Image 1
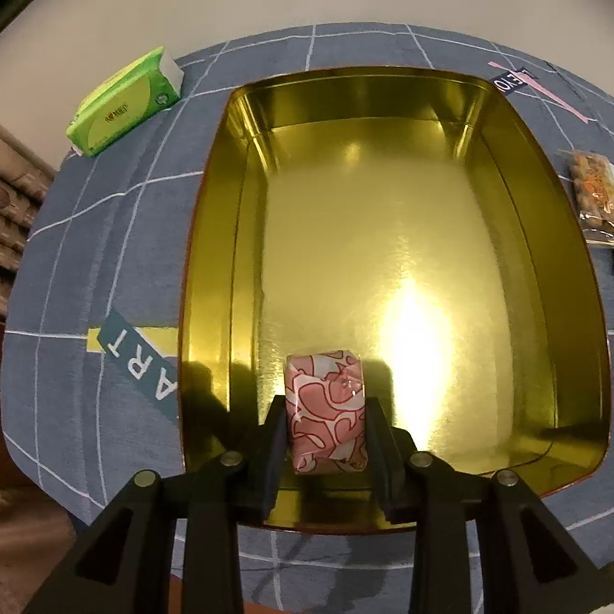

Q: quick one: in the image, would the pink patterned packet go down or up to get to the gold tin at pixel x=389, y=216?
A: Up
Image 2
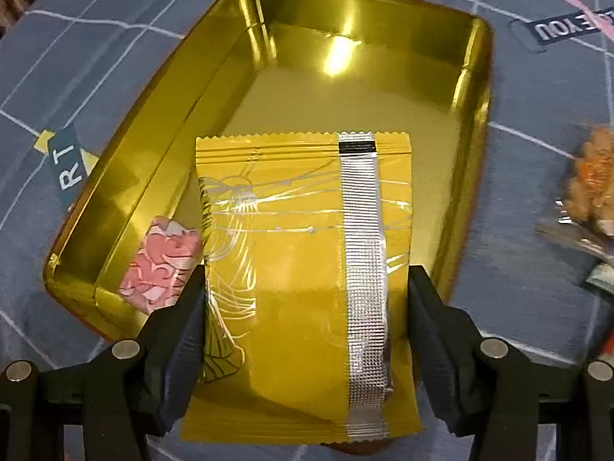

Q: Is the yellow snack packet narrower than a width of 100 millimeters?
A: Yes
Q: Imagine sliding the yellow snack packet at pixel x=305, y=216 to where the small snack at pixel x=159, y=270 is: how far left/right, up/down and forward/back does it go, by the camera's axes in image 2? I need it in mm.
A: 71 millimeters left, 34 millimeters down and 61 millimeters forward
